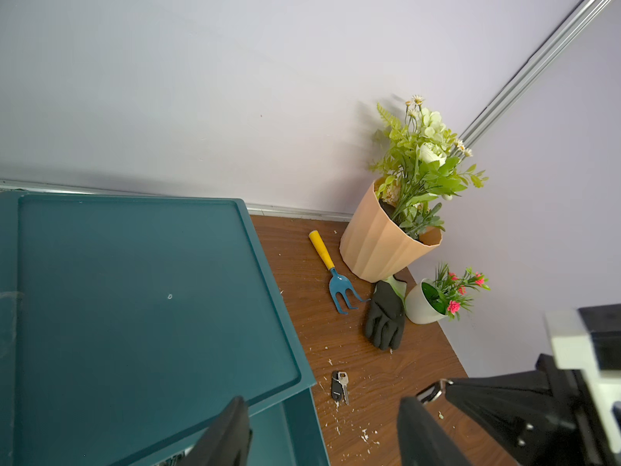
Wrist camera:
the camera and point [331, 289] more than 0.3 m apart? Write 1 for yes and 0 for no.

1

Where along the depth axis is point [77, 249], counting from the camera? I need it in meters. Number only.

0.199

how far away is point [216, 407] from the camera in this shot
I need it in meters. Number only.

0.177

Distance from camera: which is greater, point [615, 17] or point [44, 299]?

point [615, 17]

Is point [519, 353] nearer to the point the photo was taken from than point [389, 429]? Write 1 for yes and 0 for no.

0

